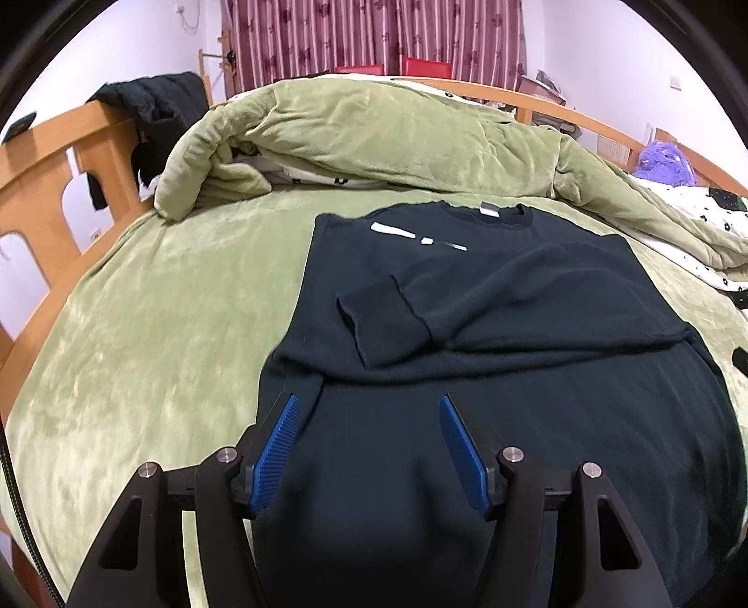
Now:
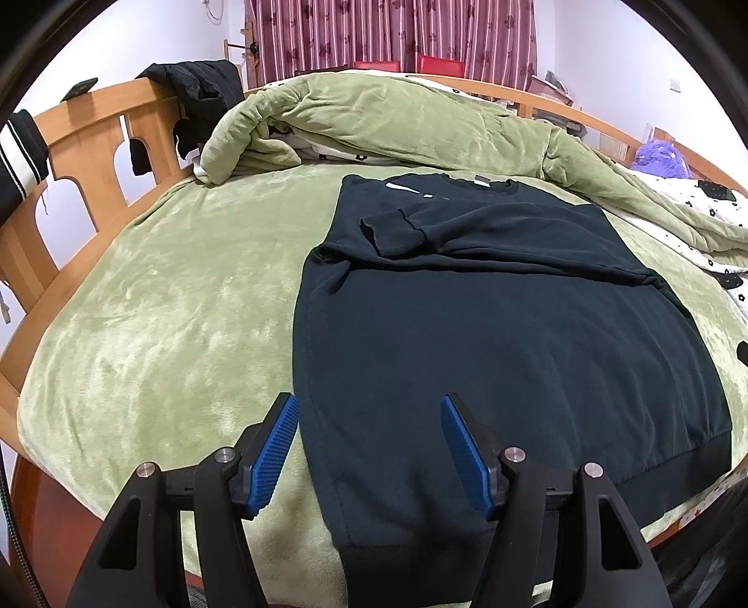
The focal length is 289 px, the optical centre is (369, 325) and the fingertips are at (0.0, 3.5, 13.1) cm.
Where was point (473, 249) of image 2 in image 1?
[496, 342]
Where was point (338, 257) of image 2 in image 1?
[306, 370]
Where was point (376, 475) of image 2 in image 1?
out of view
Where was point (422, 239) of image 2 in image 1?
[426, 337]
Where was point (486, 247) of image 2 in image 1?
[513, 336]
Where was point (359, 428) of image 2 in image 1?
out of view
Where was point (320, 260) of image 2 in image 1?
[281, 372]
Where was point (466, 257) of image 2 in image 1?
[485, 353]
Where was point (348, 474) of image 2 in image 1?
out of view
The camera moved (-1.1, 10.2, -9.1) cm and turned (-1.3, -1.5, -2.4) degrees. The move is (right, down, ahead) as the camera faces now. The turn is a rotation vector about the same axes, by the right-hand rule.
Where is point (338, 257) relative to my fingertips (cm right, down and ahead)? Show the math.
Same point in image 1: (306, 370)
Lens distortion: small
With the camera's turn undone = (306, 370) rotated by (1.3, 1.5, 2.4) degrees = (312, 361)
Disparity in y = 361 - 257 = 104 px
Pixels from centre = 361 - 325 = 36 px
Depth = (focal length * move down - pixels from centre * move ahead) / disparity = (289 * 10.2 - 36 * (-9.1)) / 104 = (2947.8 - (-327.6)) / 104 = 3275.4 / 104 = 31.5 cm
Right of the camera ~ -3.4 cm
Down from the camera ~ -7.6 cm
Offset = (right, down, depth) - fingertips = (-3.4, -7.6, 31.5) - (0.0, 3.5, 13.1) = (-3.4, -11.1, 18.4) cm
Would the fingertips close on that exact spot? no
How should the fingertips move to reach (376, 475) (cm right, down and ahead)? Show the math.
Same point in image 1: out of view, so can't triangulate
Depth ~ 15.6 cm
Right of the camera ~ 0.4 cm
Down from the camera ~ 9.0 cm
Offset = (right, down, depth) - fingertips = (0.4, 9.0, 15.6) - (0.0, 3.5, 13.1) = (0.4, 5.5, 2.5) cm
Would the fingertips close on that exact spot? no
